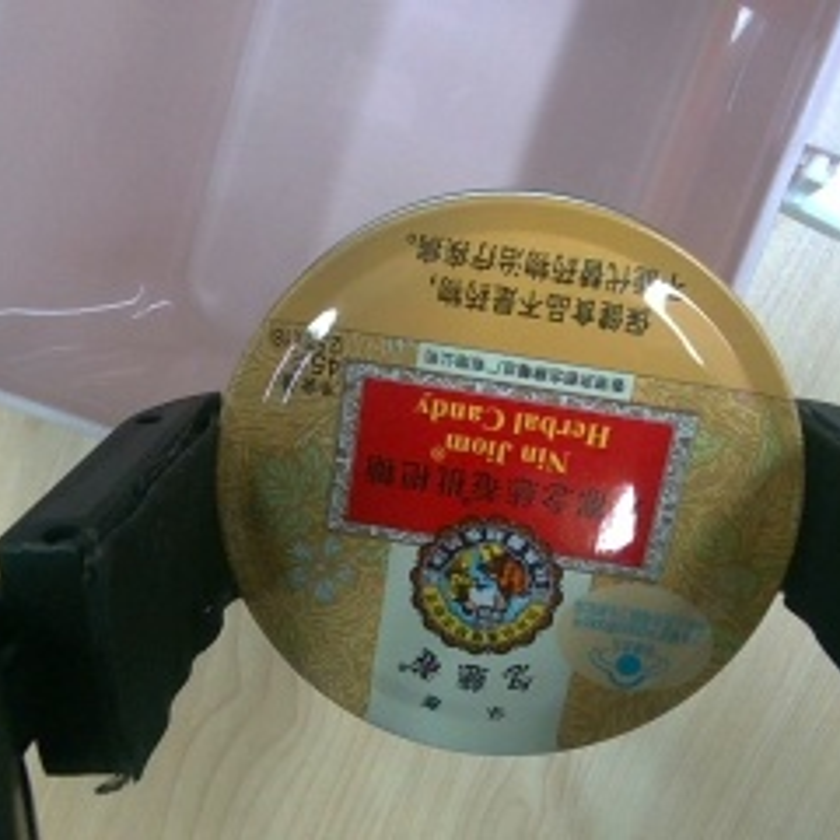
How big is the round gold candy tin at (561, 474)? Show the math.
Physical span ≈ 6.7 cm
Endpoints: (222, 474), (799, 474)
Span in the image = 799 - 222 = 577 px
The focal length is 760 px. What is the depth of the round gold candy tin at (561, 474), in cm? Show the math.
Depth = focal length · physical span / span in the image = 760 · 6.7 / 577 = 8.8 cm
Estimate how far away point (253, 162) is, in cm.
25.8
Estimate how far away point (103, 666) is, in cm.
6.7
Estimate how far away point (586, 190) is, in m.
0.25
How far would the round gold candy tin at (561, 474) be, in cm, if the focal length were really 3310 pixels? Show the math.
Depth = focal length · physical span / span in the image = 3310 · 6.7 / 577 = 38.4 cm
